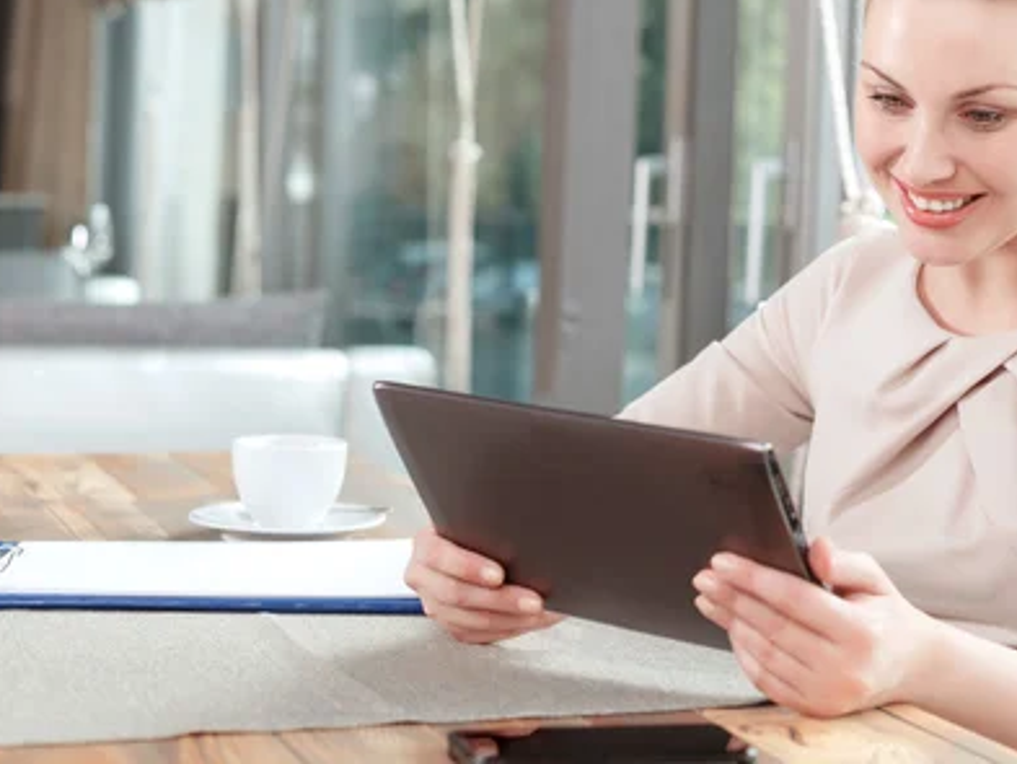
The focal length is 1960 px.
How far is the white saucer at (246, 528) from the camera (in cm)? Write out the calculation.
Opposite edges: (188, 520), (385, 520)
Physical size ≈ 15.3 cm
Size in the image = 385 − 188 = 197 px
Depth = focal length × physical size / size in the image = 1960 × 15.3 / 197 = 152.2 cm
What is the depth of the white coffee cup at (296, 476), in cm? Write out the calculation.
Opposite edges: (231, 464), (346, 464)
Physical size ≈ 8.8 cm
Size in the image = 346 − 231 = 115 px
Depth = focal length × physical size / size in the image = 1960 × 8.8 / 115 = 150.0 cm
